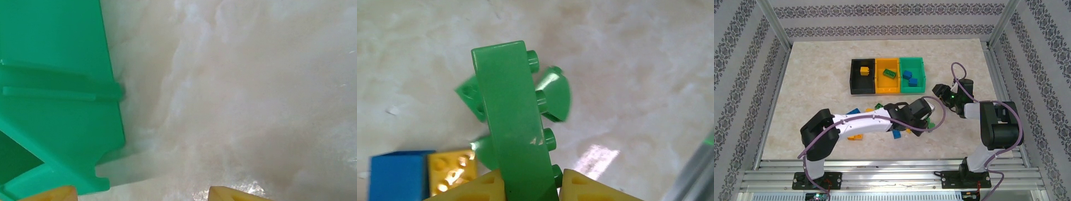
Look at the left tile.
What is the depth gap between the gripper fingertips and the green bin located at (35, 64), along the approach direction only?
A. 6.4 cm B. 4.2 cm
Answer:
A
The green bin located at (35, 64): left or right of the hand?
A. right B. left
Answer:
B
